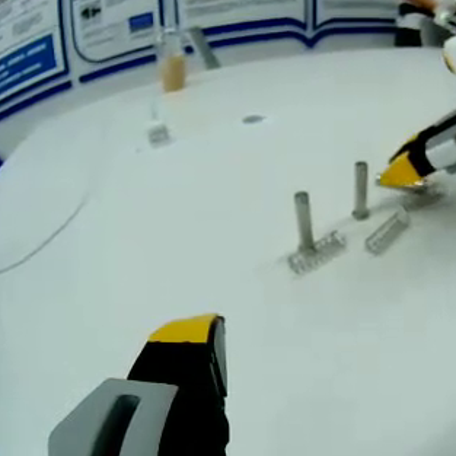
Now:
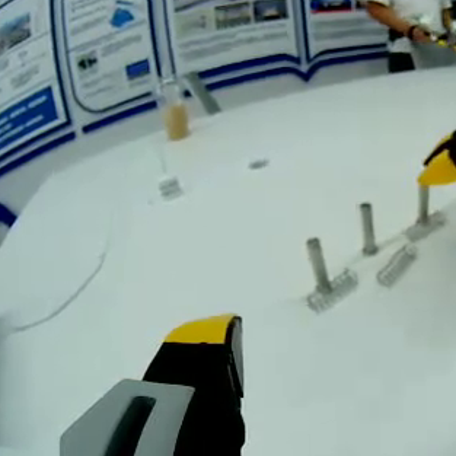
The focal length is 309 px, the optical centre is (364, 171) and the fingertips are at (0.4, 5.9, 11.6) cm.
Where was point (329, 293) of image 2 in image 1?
[312, 254]
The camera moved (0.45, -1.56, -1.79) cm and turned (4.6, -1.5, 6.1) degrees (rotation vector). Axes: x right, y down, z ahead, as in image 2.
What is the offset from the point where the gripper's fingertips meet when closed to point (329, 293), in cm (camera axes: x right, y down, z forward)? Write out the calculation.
In image 1: (312, 254)
Lens distortion: small
With the camera's turn undone = (312, 254) rotated by (-4.6, 1.5, -6.1) degrees = (330, 286)
Disparity in y = 286 - 293 = -7 px, too small to triangulate
Depth ≈ 26.8 cm
Right of the camera ≈ -3.3 cm
Down from the camera ≈ 11.2 cm
Offset = (right, down, depth) - fingertips = (-3.3, 11.2, 26.8) - (0.4, 5.9, 11.6) = (-3.7, 5.3, 15.2) cm
Between the fingers? no
